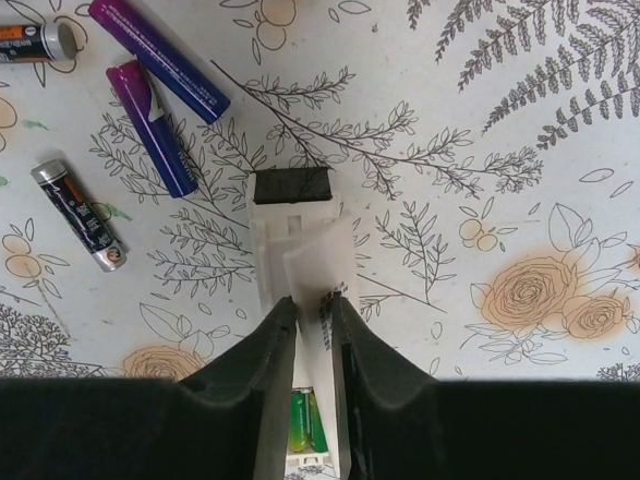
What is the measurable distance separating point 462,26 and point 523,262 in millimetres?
99

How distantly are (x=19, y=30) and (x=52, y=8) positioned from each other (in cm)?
1.1

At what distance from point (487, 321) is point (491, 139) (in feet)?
0.29

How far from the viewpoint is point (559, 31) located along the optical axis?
133 millimetres

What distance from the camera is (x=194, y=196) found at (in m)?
0.15

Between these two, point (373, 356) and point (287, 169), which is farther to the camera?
point (287, 169)

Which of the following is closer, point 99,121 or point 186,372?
point 99,121

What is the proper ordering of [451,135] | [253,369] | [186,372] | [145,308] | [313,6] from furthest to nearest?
[186,372]
[145,308]
[451,135]
[313,6]
[253,369]

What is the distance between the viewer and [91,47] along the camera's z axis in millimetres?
126

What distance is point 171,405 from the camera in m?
0.03

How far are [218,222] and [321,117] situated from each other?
5.4 cm

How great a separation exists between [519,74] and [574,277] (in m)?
0.10

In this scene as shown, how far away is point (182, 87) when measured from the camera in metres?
0.12

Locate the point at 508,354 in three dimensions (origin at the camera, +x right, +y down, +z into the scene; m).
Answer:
(0.093, 0.056, 0.210)

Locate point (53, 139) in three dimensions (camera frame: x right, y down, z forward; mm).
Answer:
(-87, -33, 139)

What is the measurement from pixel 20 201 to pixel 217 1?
9.8 cm

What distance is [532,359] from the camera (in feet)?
0.70

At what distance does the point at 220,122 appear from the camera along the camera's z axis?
5.52 inches

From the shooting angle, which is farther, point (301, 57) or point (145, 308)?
point (145, 308)

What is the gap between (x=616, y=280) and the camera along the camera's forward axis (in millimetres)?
189

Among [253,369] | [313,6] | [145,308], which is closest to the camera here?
[253,369]

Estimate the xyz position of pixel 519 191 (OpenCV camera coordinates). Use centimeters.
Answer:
(7.5, -1.8, 16.2)

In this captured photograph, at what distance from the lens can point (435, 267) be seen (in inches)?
7.02
